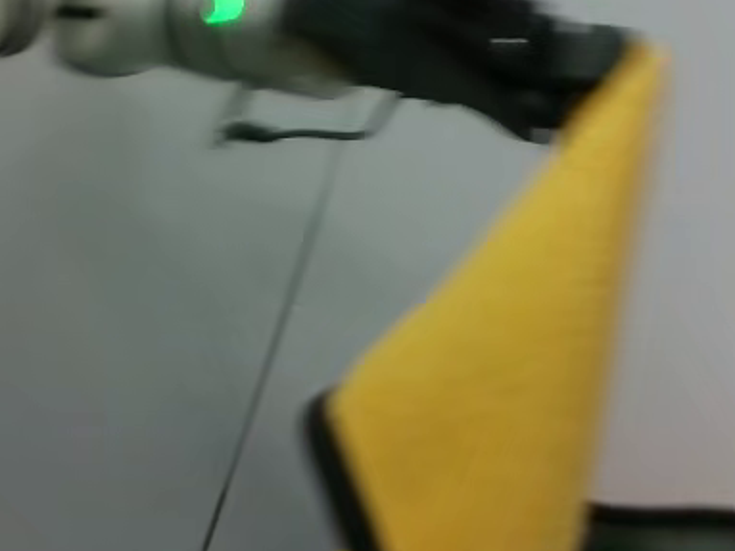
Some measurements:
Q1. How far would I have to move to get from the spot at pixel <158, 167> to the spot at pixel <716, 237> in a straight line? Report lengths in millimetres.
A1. 399

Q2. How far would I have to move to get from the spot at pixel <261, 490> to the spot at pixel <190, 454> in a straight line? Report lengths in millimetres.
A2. 53

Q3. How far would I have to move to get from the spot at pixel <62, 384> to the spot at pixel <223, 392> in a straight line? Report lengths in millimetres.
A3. 100

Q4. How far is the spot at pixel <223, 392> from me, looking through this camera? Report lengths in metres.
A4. 0.73

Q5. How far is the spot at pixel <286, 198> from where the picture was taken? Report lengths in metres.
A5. 0.74

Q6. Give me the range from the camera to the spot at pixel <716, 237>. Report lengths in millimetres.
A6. 840

